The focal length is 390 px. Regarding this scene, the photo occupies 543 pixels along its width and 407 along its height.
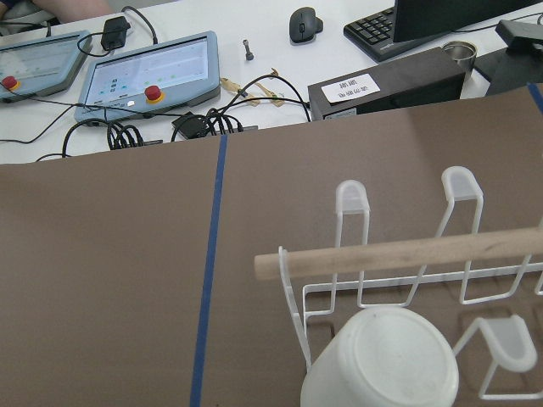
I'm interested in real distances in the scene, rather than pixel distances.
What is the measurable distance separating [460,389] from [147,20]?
3.372 feet

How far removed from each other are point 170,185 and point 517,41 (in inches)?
23.09

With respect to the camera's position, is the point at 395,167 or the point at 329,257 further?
the point at 395,167

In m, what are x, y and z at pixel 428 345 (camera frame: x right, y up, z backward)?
(0.075, -0.069, -0.188)

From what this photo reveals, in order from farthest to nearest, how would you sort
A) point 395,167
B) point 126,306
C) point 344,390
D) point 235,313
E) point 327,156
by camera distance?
point 327,156
point 395,167
point 126,306
point 235,313
point 344,390

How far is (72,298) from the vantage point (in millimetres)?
426

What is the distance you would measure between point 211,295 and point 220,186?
146mm

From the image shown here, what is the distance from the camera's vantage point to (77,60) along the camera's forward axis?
92.1 cm

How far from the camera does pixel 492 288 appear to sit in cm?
35.4

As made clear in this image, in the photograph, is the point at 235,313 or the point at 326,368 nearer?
the point at 326,368

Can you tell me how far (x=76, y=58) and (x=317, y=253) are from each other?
0.934m

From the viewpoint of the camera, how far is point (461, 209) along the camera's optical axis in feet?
1.339

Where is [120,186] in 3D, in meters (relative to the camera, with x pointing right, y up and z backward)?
(-0.202, 0.021, -0.521)

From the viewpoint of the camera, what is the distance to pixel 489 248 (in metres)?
0.195

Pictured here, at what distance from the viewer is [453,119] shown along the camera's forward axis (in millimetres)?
486

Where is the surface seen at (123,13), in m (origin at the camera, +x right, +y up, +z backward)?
(-0.409, 0.516, -1.073)

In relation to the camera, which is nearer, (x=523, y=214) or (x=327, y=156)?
(x=523, y=214)

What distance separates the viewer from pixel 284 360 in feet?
1.140

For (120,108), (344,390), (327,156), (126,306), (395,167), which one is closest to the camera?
(344,390)

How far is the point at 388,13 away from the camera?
81.4 cm

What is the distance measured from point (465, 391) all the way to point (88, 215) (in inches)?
17.70

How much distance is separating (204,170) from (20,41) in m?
0.860

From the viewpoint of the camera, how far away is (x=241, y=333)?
1.213 ft
